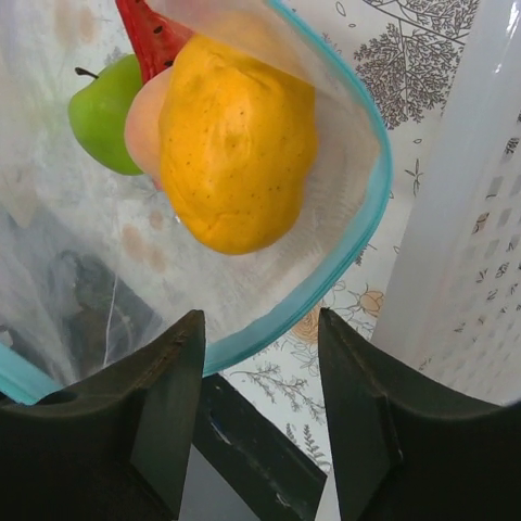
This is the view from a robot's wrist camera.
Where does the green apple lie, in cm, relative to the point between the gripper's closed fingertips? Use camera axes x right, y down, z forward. (-10.7, -11.8, 12.4)
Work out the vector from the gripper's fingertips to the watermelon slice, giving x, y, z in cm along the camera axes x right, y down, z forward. (-6.0, -14.9, 9.4)
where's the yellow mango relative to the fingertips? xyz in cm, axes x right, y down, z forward (-0.8, -6.8, -0.7)
